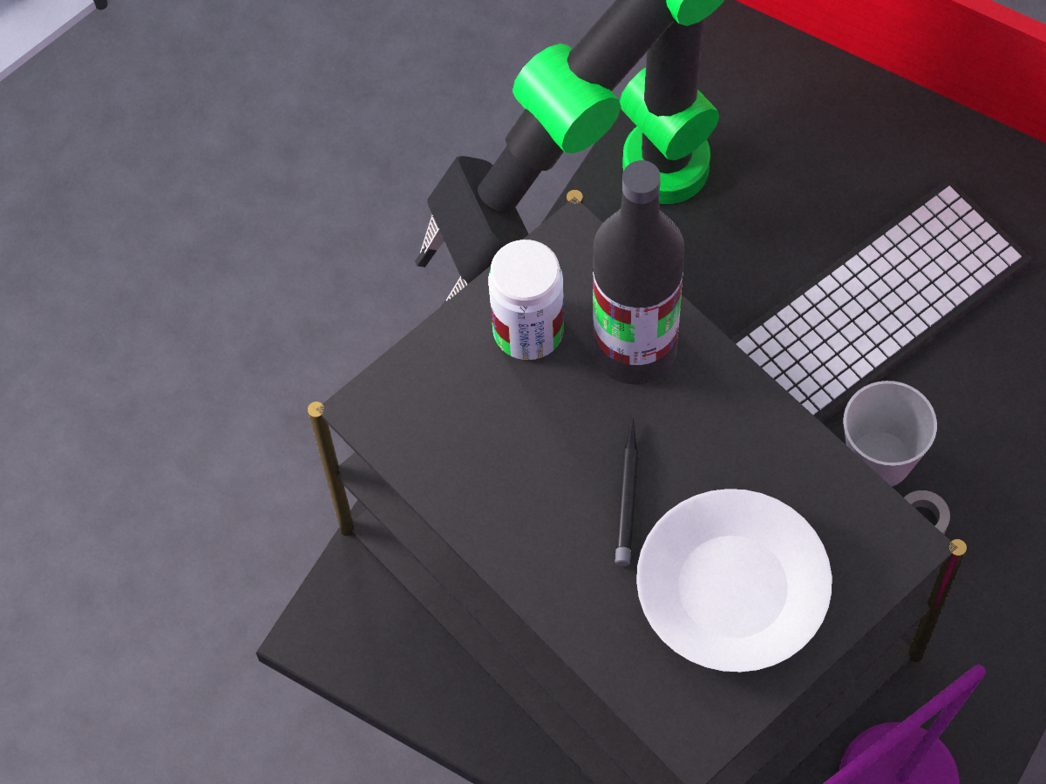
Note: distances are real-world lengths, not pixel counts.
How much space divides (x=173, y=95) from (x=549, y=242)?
134.5cm

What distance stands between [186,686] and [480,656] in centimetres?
80.2

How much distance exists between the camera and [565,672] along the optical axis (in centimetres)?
207.9

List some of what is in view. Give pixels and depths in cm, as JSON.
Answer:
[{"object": "plate", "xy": [734, 580], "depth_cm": 195.9}, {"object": "jar", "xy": [526, 300], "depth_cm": 195.4}]

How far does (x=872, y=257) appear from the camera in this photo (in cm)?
240.3

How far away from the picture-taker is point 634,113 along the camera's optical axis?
2360mm

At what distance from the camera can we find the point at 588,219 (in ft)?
6.955

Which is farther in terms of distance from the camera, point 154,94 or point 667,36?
point 154,94

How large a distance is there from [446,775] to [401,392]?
0.948 meters

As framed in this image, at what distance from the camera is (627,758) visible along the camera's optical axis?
2.043 m

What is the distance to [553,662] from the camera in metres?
2.084

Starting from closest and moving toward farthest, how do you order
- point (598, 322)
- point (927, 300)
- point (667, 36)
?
point (598, 322)
point (667, 36)
point (927, 300)

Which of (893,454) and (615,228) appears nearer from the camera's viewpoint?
(615,228)

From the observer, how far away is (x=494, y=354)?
2.063 metres

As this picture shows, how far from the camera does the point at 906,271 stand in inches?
94.28

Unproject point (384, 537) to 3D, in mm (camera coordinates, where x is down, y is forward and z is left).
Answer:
(147, 2292, 139)

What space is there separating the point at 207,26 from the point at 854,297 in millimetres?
1344

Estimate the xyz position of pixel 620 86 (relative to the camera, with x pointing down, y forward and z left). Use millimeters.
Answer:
(-443, 3296, -141)
